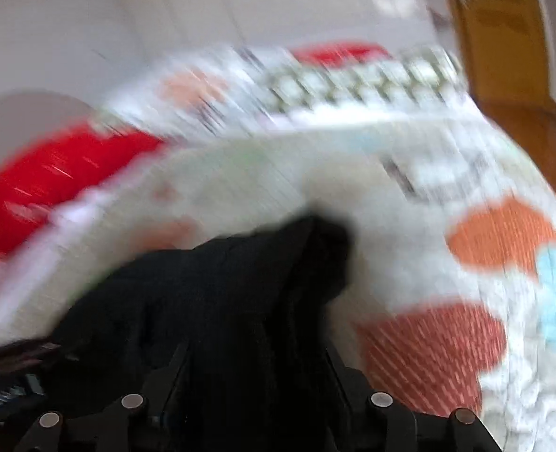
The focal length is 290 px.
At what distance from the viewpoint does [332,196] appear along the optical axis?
290 millimetres

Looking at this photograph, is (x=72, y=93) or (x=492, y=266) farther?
(x=72, y=93)

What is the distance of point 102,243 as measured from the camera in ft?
1.25

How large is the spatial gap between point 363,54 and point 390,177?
0.89 meters

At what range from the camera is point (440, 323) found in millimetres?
147

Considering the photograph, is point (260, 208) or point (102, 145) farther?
point (102, 145)

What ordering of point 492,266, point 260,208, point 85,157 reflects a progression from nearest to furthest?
point 492,266 < point 260,208 < point 85,157

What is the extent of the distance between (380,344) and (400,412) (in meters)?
0.09

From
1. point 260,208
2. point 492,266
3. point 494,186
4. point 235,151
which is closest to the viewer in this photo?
point 492,266

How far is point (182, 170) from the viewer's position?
47.6cm

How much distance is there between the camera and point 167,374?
8.3 cm

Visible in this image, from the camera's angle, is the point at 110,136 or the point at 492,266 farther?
the point at 110,136

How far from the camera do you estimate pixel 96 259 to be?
0.35m

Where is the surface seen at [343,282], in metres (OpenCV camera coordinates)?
(0.046, 0.038, 0.195)

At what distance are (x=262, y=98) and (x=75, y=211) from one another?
0.48 metres

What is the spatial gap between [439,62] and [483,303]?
0.44m

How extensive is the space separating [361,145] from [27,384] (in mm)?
403

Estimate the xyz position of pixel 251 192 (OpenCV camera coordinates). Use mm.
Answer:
(-32, -41, 349)

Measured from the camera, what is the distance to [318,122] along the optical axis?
0.49m

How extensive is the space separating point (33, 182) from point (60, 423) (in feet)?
2.55

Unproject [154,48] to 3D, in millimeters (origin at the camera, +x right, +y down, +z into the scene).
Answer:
(-953, -1506, 1926)

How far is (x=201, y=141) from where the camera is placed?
59.8cm

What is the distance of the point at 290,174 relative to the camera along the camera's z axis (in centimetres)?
35.5
